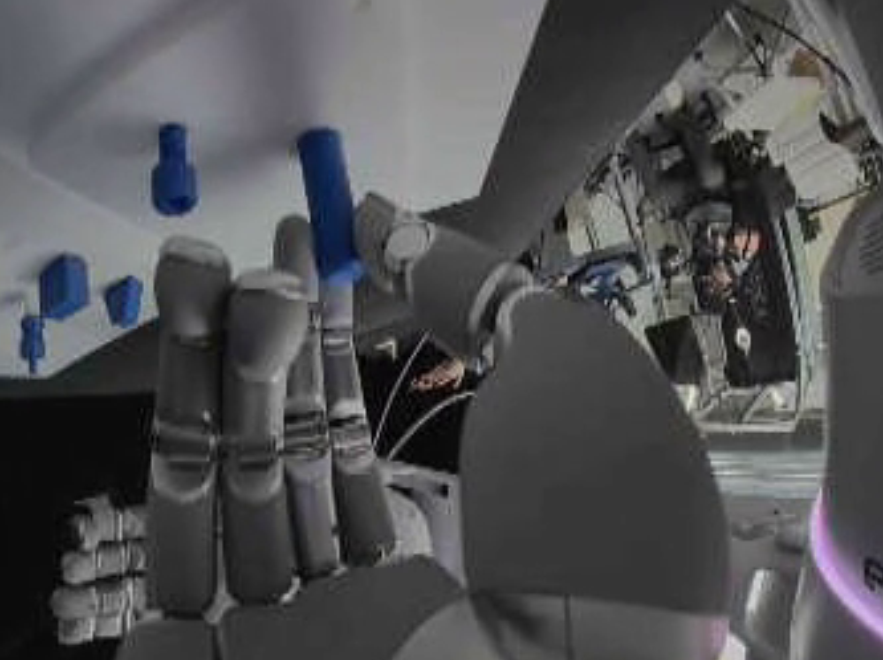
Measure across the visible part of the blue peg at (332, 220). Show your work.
Actual size ≈ 4.4 cm
Opposite edges: (318, 127), (341, 277)
Size in the image = √((341 - 318)² + (277 - 127)²) = 152 px
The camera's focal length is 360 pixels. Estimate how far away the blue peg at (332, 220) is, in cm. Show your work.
Depth = focal length × actual size / size in the image = 360 × 4.4 / 152 = 10.4 cm
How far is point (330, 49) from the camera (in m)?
0.086
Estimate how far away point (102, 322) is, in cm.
18.9
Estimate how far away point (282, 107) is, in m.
0.099
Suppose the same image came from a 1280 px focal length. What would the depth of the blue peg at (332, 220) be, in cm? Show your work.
Depth = focal length × actual size / size in the image = 1280 × 4.4 / 152 = 37.1 cm
